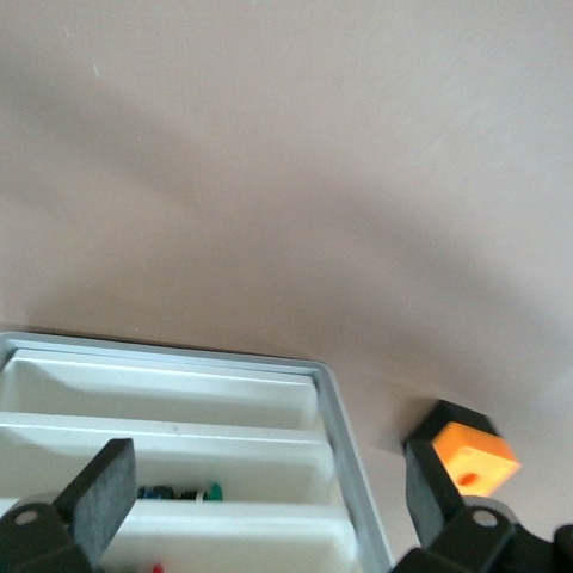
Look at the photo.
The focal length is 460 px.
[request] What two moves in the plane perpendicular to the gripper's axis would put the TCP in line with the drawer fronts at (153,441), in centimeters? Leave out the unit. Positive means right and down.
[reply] (-9.6, 6.1)
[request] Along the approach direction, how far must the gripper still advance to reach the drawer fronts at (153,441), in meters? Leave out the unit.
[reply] 0.166
